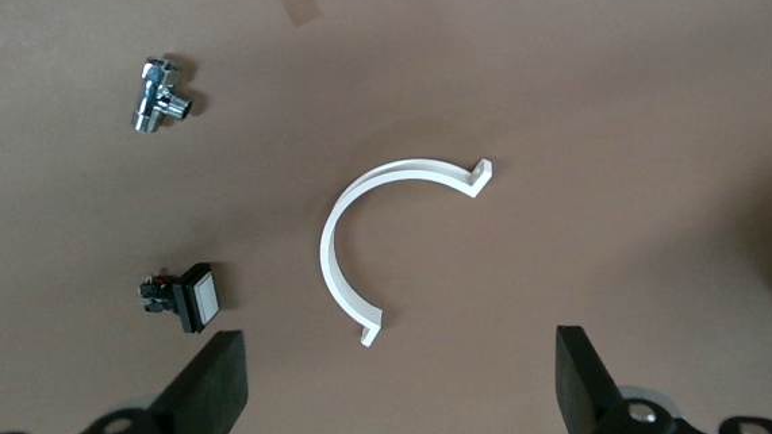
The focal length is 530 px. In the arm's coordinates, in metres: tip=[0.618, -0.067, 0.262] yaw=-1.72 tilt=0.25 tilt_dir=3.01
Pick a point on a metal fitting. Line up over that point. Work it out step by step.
Metal fitting: at (162, 93)
Going straight down, the gripper lands at: (421, 108)
Error right in the image ≈ -0.194 m
Error up in the image ≈ 0.021 m
Image right, in the arm's axes = (cos(yaw), sin(yaw)) = (cos(-1.72), sin(-1.72)) = (-0.149, -0.989)
Image up, in the arm's axes = (-sin(yaw), cos(yaw)) = (0.989, -0.149)
Move = error right · image right + error up · image up = -0.194 · (-0.149, -0.989) + 0.021 · (0.989, -0.149) = (0.050, 0.189) m
Goal = tip + move = (0.618, -0.067) + (0.050, 0.189) = (0.668, 0.122) m
Distance to move = √(0.050² + 0.189²) = 0.196 m
Lined up to begin with (within 0.02 m)? 0.196 ≥ 0.02, so no
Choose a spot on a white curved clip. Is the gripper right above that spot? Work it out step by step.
White curved clip: at (327, 237)
Going straight down, the gripper lands at: (421, 108)
Error right in the image ≈ -0.079 m
Error up in the image ≈ -0.100 m
Image right, in the arm's axes = (cos(yaw), sin(yaw)) = (cos(-1.72), sin(-1.72)) = (-0.149, -0.989)
Image up, in the arm's axes = (-sin(yaw), cos(yaw)) = (0.989, -0.149)
Move = error right · image right + error up · image up = -0.079 · (-0.149, -0.989) + (-0.100) · (0.989, -0.149) = (-0.087, 0.093) m
Goal = tip + move = (0.618, -0.067) + (-0.087, 0.093) = (0.531, 0.026) m
Distance to move = √((-0.087)² + 0.093²) = 0.127 m
Lined up (within 0.02 m)? 0.127 ≥ 0.02, so no
